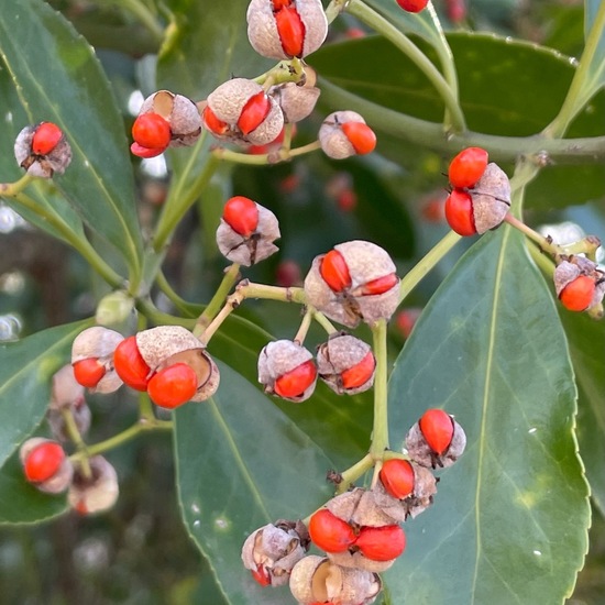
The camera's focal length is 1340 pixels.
What would a ruler say the green stem at (380,393) is, lengthwise?
Answer: It's about 0.6 in long.
How wide do my fingers need to spread to hold the brown dried capsule at (353,284)?
Answer: It measures about 0.4 in.
Depth reading at the red seed at (131,364)?
Answer: Maybe 6.0 in.
